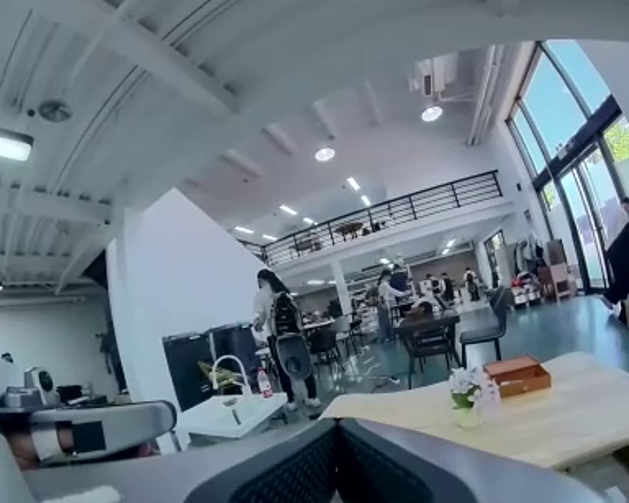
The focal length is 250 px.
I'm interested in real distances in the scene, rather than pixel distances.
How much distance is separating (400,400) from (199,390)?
230.7cm

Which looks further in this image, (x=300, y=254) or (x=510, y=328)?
(x=300, y=254)

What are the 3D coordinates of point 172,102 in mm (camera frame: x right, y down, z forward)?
(-974, -1047, 1552)

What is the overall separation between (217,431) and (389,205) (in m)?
6.769

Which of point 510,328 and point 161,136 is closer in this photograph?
point 161,136

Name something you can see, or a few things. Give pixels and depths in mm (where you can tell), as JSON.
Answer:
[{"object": "brown box", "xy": [520, 374], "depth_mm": 758}, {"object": "light wooden table", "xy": [593, 415]}]

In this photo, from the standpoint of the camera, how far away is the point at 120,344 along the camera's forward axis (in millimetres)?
2369

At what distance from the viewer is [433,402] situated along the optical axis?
34.74 inches

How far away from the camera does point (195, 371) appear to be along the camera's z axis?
7.986ft

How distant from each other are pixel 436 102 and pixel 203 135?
6.024 metres

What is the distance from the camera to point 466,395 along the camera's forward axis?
0.628 meters

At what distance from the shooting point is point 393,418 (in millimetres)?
848

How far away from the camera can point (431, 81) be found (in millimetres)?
4084

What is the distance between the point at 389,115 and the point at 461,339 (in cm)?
633.5

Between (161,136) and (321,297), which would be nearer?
(161,136)

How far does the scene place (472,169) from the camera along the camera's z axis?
6.060 metres

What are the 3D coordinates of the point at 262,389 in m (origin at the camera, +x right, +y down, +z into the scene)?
(-0.334, 0.822, 1.360)

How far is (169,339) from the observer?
2.347 m
